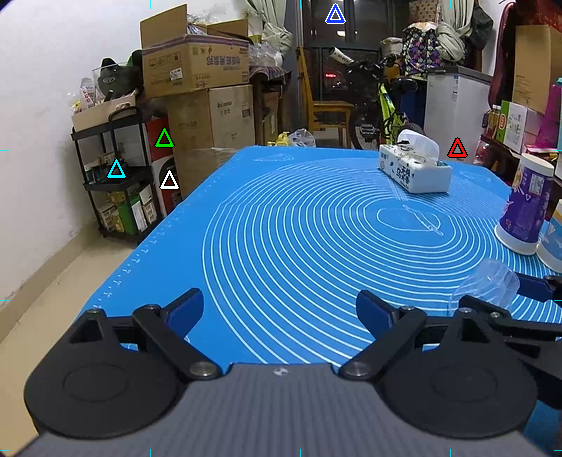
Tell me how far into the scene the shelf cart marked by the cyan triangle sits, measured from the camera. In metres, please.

0.934 m or so.

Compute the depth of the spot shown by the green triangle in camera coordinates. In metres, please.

It's 1.068 m away.

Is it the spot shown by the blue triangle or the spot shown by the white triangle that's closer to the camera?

The spot shown by the white triangle, it seems.

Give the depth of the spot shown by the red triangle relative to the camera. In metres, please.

The depth is 1.279 m.

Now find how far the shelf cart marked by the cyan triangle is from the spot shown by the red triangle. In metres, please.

Approximately 1.821 m.

